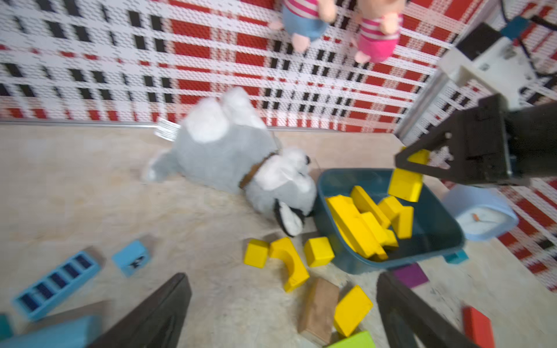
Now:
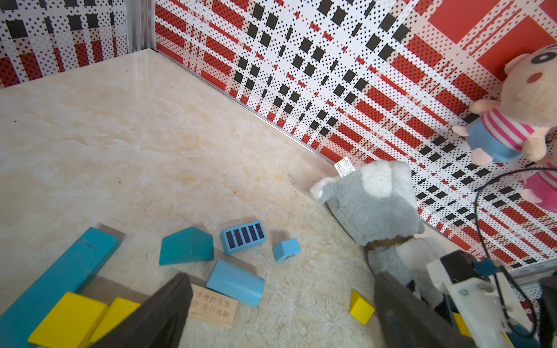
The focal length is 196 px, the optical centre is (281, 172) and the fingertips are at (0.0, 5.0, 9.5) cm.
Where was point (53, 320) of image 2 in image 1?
out of view
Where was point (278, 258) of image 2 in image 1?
[128, 272]
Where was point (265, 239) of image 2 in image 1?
[99, 263]
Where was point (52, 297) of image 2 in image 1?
out of view
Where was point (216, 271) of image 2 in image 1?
out of view
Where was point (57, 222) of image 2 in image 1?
out of view
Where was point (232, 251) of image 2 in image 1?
[41, 312]
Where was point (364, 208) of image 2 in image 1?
[207, 160]
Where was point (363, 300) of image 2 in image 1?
[254, 243]
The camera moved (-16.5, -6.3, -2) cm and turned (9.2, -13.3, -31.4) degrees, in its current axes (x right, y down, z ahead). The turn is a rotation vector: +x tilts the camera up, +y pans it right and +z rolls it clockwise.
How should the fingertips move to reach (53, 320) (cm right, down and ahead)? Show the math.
Match in image 1: out of view, so can't triangulate
Depth by eye: about 14.4 cm
Right of the camera: about -16.9 cm
Down from the camera: about 10.3 cm
Offset = (right, down, depth) - fingertips = (-16.9, 10.3, 14.4) - (0.0, 5.0, 9.5) = (-16.9, 5.3, 4.9) cm
Between the fingers? no
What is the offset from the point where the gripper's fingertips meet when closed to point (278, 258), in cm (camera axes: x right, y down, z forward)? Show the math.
Match in image 1: (128, 272)
Lens distortion: small
Without the rotation = (128, 272) rotated by (-9.2, 13.3, 31.4) degrees = (151, 217)
Disparity in x = 151 - 278 = -127 px
Pixels from centre = 151 - 281 = -130 px
Depth = (focal length * move right - pixels from centre * move ahead) / disparity = (196 * (-16.5) - (-130) * (-2)) / (-127) = (-3234 - 260) / (-127) = -3494 / (-127) = 27.5 cm
Right of the camera: about -0.5 cm
Down from the camera: about 11.4 cm
Offset = (right, down, depth) - fingertips = (-0.5, 11.4, 27.5) - (0.0, 5.0, 9.5) = (-0.5, 6.4, 18.0) cm
Between the fingers? no
